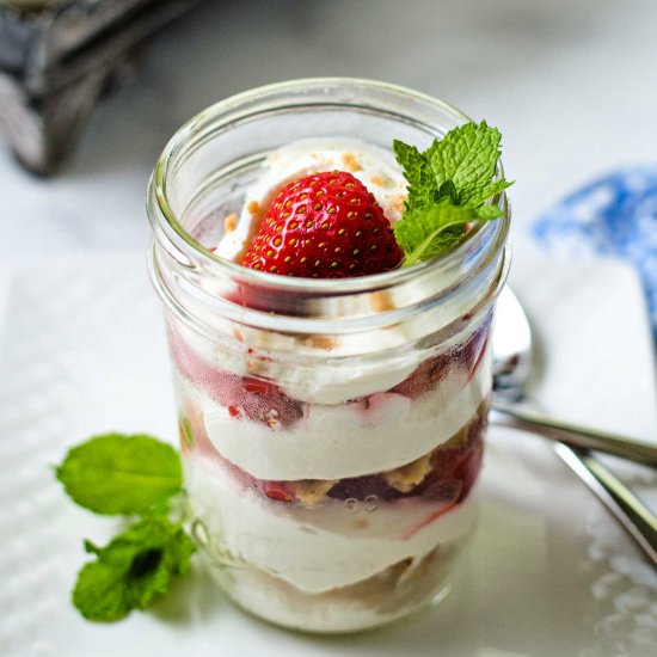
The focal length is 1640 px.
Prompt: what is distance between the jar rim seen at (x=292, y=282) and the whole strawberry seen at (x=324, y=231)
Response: 20 mm

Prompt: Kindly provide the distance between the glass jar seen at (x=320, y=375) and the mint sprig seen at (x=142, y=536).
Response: 90 mm

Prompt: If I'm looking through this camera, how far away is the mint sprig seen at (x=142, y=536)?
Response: 380 mm

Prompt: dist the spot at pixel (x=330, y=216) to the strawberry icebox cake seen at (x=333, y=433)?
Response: 42 mm

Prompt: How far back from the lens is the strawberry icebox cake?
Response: 317 mm

